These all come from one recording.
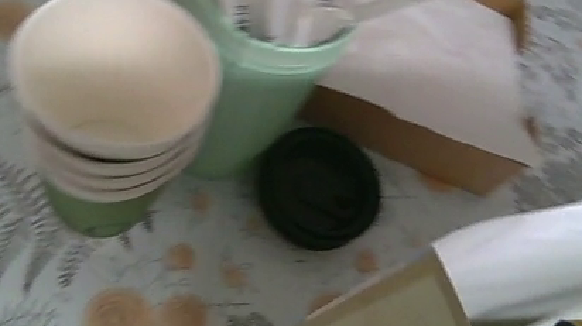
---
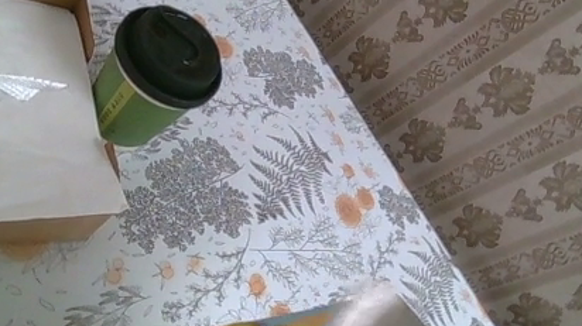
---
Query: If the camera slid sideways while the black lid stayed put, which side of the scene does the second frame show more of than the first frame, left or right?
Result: right
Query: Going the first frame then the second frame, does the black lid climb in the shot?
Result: yes
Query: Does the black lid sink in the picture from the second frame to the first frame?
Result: yes
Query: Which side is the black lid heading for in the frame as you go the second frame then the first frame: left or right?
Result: right
